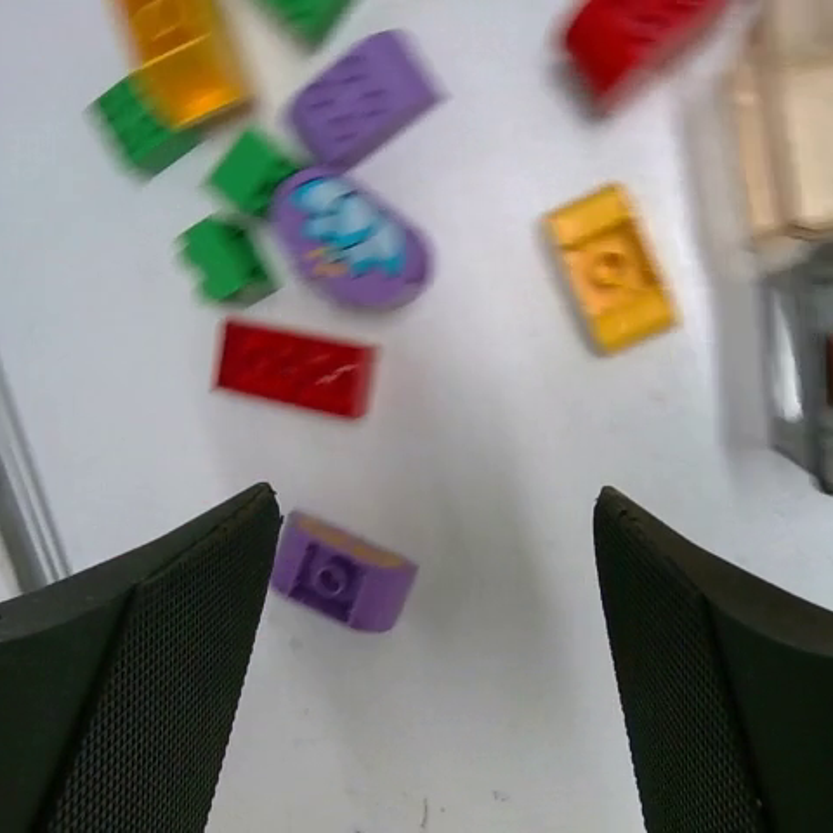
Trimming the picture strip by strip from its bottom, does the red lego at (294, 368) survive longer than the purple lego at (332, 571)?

Yes.

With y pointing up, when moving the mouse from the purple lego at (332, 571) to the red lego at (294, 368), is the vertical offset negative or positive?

Positive.

